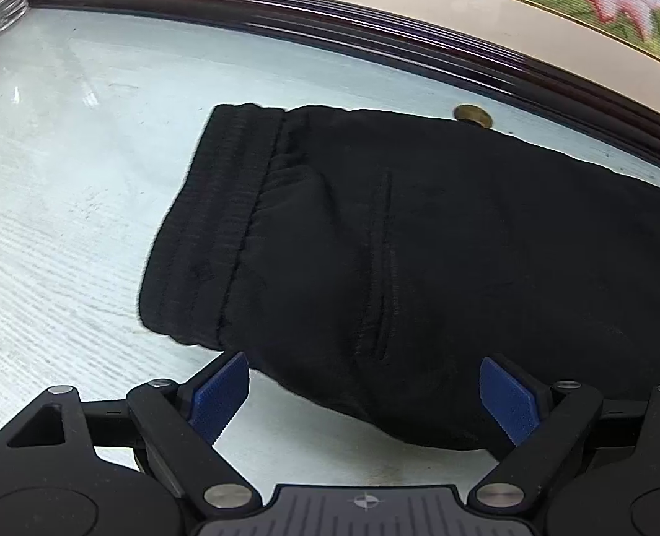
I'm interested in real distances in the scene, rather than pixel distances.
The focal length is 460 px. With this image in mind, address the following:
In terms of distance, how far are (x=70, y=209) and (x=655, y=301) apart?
432 mm

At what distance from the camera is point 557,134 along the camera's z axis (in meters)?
0.381

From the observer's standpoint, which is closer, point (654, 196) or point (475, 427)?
point (475, 427)

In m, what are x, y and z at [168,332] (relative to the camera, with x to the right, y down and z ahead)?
(-0.080, 0.032, 0.218)

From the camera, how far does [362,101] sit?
38.5 centimetres

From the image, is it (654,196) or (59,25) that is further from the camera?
(59,25)

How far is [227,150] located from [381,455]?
0.638 feet

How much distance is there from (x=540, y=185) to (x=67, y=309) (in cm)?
33.8

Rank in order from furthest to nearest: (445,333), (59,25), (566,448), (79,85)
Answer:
(59,25), (79,85), (445,333), (566,448)

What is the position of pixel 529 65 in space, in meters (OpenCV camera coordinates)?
(0.174, -0.179, 0.354)

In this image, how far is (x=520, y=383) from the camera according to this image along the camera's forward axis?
0.366ft

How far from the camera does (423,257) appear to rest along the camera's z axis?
0.915ft

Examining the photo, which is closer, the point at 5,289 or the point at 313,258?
the point at 313,258

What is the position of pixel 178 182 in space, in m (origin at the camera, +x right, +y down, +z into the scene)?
(-0.115, -0.063, 0.331)

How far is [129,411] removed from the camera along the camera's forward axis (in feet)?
0.312

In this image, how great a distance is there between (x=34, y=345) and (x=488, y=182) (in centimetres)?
32.8

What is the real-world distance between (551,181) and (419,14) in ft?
0.638

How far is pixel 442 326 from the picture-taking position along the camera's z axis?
0.255 m

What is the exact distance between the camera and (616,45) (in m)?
0.313

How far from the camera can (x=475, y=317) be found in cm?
26.1

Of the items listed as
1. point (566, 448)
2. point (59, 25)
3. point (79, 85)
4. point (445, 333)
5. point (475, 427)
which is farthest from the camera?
point (59, 25)

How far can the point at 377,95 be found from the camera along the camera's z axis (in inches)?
15.39

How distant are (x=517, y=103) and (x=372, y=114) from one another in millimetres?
167
